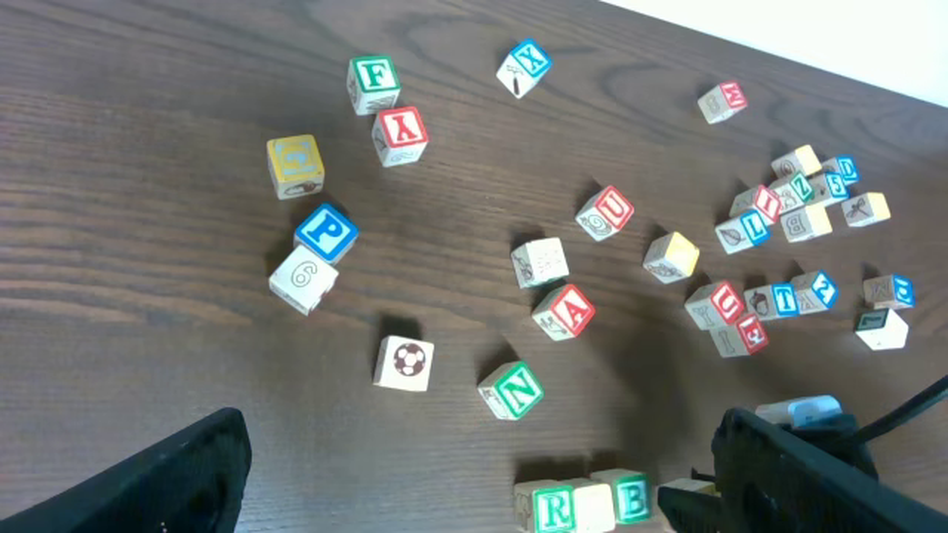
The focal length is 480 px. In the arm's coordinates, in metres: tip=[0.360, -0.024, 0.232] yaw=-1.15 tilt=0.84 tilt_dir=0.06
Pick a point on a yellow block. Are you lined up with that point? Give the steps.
Yellow block: at (294, 157)
Where the gripper would land if it went straight down: (336, 426)
Gap right in the picture ≈ -0.046 m
Gap up in the picture ≈ 0.166 m
Picture right, in the arm's axes = (cos(yaw), sin(yaw)) = (cos(-1.15), sin(-1.15)) = (0.408, -0.913)
Picture up, in the arm's axes = (-sin(yaw), cos(yaw)) = (0.913, 0.408)
Move = gap right × picture right + gap up × picture up = -0.046 × (0.408, -0.913) + 0.166 × (0.913, 0.408) = (0.133, 0.110) m
Goal = tip + move = (0.360, -0.024) + (0.133, 0.110) = (0.493, 0.086) m
Length of the move = √(0.133² + 0.110²) = 0.173 m
Lined up (within 0.02 m)? 0.173 ≥ 0.02, so no
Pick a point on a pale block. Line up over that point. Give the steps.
Pale block: at (406, 354)
Where the gripper would land if it went straight down: (336, 426)
Gap right in the picture ≈ 0.035 m
Gap up in the picture ≈ 0.044 m
Picture right, in the arm's axes = (cos(yaw), sin(yaw)) = (cos(-1.15), sin(-1.15)) = (0.408, -0.913)
Picture up, in the arm's axes = (-sin(yaw), cos(yaw)) = (0.913, 0.408)
Move = gap right × picture right + gap up × picture up = 0.035 × (0.408, -0.913) + 0.044 × (0.913, 0.408) = (0.054, -0.014) m
Goal = tip + move = (0.360, -0.024) + (0.054, -0.014) = (0.414, -0.038) m
Length of the move = √(0.054² + (-0.014)²) = 0.056 m
Lined up to begin with (within 0.02 m)? 0.056 ≥ 0.02, so no
